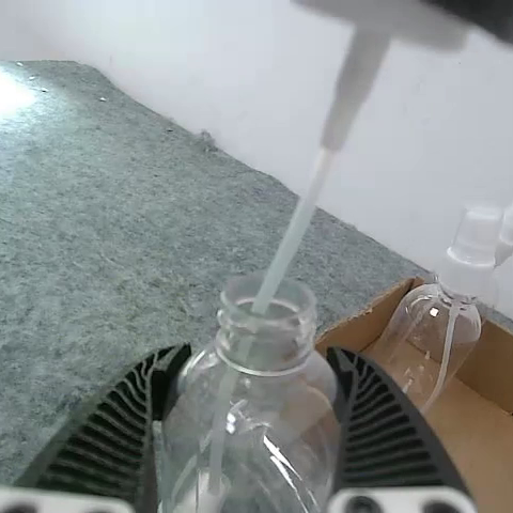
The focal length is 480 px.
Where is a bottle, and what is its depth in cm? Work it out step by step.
Location: (280, 424)
Edges: (176, 393), (336, 393)
Apparent size = 336 − 176 = 160 px
Physical size ≈ 3.7 cm
Depth = focal length × physical size ÷ apparent size = 480 × 3.7 ÷ 160 = 11.1 cm
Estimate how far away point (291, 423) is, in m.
0.107
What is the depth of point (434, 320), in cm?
25.0
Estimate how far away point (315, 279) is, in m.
0.421
